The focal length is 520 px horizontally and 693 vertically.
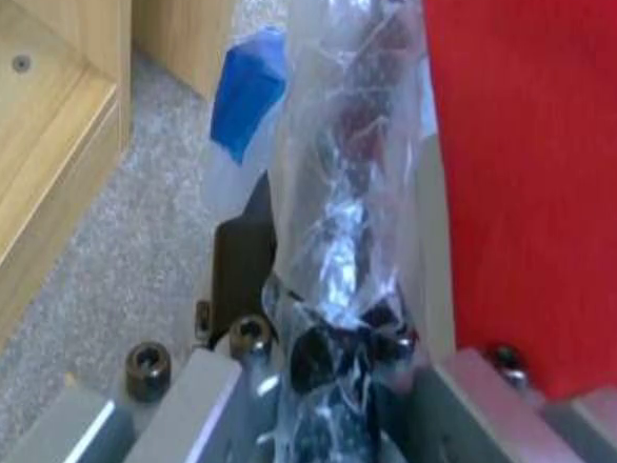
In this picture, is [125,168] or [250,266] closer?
[250,266]

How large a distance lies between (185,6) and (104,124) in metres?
0.118

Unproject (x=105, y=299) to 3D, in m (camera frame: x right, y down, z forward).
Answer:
(-0.182, 0.046, 0.443)

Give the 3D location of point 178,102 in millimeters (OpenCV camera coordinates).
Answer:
(-139, -103, 533)

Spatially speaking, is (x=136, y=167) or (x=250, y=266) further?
(x=136, y=167)

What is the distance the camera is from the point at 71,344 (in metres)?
0.420

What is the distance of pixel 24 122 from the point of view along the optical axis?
1.234ft

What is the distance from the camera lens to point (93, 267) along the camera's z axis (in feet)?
1.467

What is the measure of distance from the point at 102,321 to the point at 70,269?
1.84 inches

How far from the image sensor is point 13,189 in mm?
356

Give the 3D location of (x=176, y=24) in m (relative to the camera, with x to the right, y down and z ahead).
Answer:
(-0.131, -0.153, 0.490)

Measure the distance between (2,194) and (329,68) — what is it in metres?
0.316

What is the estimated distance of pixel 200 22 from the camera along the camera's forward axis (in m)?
0.478

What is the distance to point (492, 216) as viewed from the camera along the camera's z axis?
5.50 inches

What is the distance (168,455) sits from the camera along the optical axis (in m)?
0.076

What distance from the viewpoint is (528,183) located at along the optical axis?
137mm

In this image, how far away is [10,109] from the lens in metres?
0.375

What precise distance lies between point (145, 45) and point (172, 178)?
115mm

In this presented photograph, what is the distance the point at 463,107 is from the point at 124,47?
1.079 ft

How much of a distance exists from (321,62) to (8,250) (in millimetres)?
302
